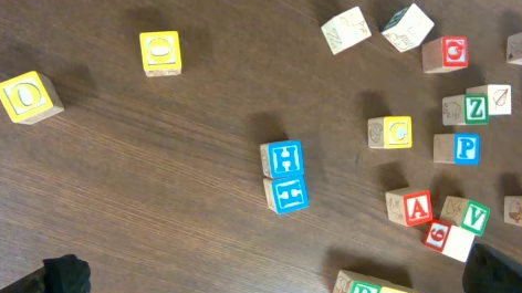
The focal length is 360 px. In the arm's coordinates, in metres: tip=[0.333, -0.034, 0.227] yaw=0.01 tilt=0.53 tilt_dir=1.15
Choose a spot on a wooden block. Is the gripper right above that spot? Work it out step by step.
Wooden block: pixel (160, 52)
Spot straight below the gripper: (201, 189)
Error right in the picture ≈ -0.037 m
Error up in the picture ≈ 0.113 m
Picture right, in the arm's axes = (cos(yaw), sin(yaw)) = (cos(0.01), sin(0.01)) = (1.000, 0.010)
Picture up, in the arm's axes = (-sin(yaw), cos(yaw)) = (-0.010, 1.000)
Move = error right × picture right + error up × picture up = -0.037 × (1.000, 0.010) + 0.113 × (-0.010, 1.000) = (-0.038, 0.113) m
Goal = tip + move = (0.333, -0.034) + (-0.038, 0.113) = (0.295, 0.079) m
Length of the move = √((-0.038)² + 0.113²) = 0.119 m
Lined up (within 0.02 m)? 0.119 ≥ 0.02, so no
